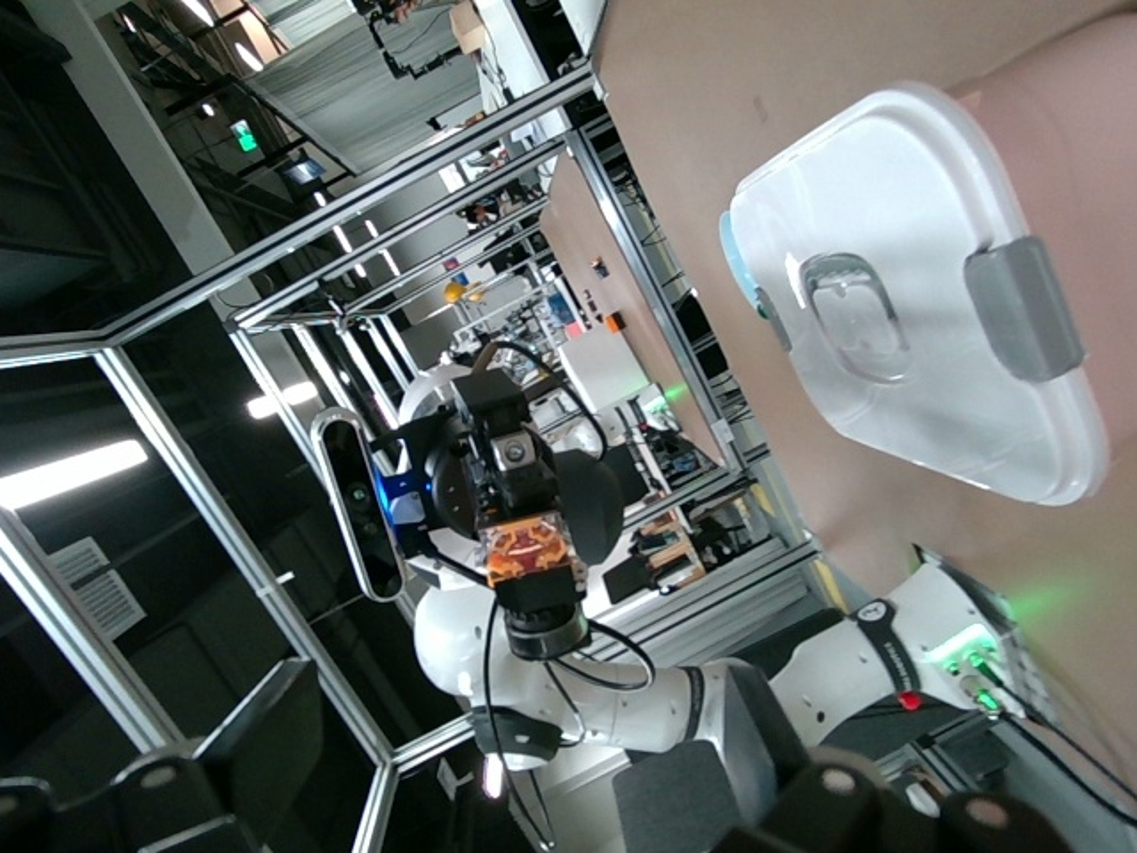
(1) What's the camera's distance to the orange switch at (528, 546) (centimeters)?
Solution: 32 centimeters.
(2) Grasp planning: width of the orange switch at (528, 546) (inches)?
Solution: 1 inch.
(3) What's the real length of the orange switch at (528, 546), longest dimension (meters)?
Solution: 0.04 meters.
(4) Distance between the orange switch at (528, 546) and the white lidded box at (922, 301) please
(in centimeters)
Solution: 26 centimeters.
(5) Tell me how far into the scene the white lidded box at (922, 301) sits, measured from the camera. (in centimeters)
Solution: 38 centimeters.
